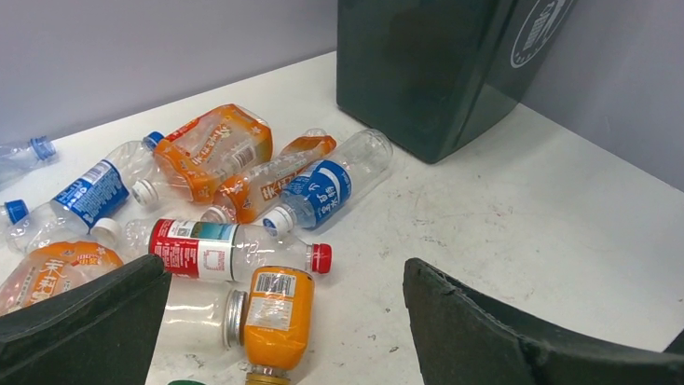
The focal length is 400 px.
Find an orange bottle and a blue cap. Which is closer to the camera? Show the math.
Orange bottle: at (283, 285), depth ~ 37.1 cm
Blue cap: at (15, 206), depth ~ 48.4 cm
Comparison: 37.1 < 48.4
Closer to the camera: orange bottle
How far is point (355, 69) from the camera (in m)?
0.60
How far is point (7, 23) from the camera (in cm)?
50.2
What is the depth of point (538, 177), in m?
0.58
